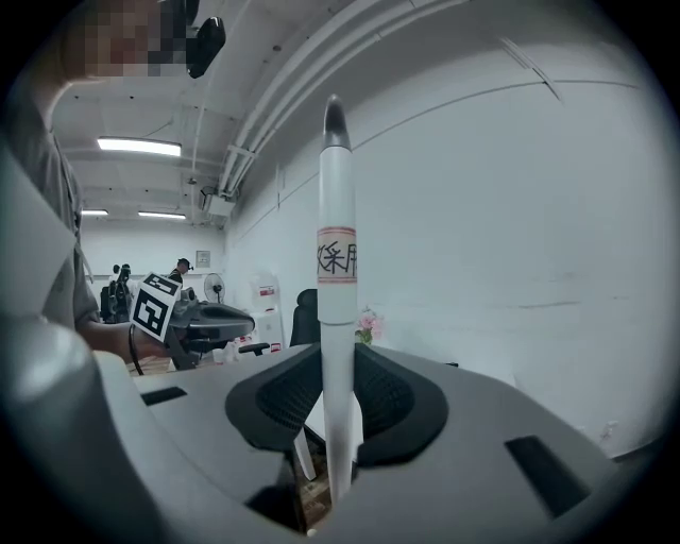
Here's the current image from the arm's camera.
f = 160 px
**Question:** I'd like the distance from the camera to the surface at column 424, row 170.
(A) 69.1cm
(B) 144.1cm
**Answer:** A

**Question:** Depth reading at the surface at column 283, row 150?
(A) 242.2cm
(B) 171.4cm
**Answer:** B

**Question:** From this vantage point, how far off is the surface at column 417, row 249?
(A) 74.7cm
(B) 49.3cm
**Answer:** A

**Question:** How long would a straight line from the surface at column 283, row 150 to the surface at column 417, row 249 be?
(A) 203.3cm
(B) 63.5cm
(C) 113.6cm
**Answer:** A

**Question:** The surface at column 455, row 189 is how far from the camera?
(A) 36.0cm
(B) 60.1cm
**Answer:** B

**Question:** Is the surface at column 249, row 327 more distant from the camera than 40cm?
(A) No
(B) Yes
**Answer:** A

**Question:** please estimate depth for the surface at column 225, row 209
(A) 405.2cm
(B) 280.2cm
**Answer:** B

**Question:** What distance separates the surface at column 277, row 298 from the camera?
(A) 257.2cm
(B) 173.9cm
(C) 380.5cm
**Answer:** B

